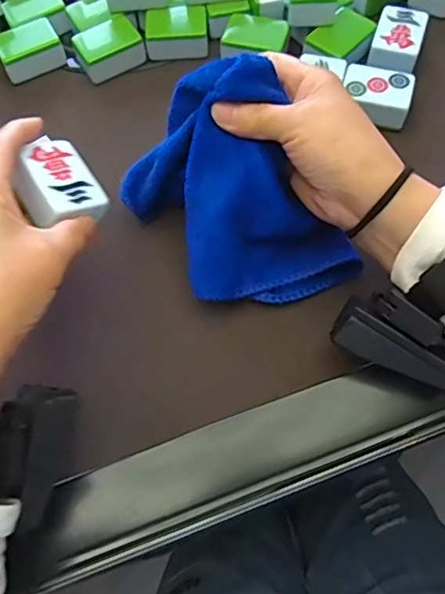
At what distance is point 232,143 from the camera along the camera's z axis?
334 millimetres

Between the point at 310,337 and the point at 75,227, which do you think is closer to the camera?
the point at 75,227

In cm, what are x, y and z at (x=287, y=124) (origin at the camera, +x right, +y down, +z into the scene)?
(3.7, -9.8, 31.0)

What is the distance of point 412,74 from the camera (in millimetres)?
418

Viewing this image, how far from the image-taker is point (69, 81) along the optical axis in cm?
46.2

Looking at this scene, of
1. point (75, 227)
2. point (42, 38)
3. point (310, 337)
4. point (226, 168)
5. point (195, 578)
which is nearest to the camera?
point (75, 227)

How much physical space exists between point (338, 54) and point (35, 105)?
0.25 metres

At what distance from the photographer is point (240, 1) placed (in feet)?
1.52

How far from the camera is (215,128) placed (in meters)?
0.33

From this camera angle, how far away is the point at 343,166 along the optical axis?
0.974ft

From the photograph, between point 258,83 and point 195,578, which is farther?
point 195,578

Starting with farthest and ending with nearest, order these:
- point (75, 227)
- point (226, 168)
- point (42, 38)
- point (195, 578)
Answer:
1. point (195, 578)
2. point (42, 38)
3. point (226, 168)
4. point (75, 227)

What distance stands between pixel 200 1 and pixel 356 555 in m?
0.53

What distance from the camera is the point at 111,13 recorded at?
1.508ft

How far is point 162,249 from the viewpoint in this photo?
0.39m

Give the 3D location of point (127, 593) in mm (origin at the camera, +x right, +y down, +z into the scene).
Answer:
(-169, 520, 988)

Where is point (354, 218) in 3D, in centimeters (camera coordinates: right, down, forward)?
(7.5, -4.6, 31.6)

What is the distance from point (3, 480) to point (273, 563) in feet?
1.27

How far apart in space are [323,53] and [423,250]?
221mm

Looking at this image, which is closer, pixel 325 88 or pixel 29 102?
pixel 325 88

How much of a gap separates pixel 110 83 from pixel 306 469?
0.35m

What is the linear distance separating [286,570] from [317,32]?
50.8 cm

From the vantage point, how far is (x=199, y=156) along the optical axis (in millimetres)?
341
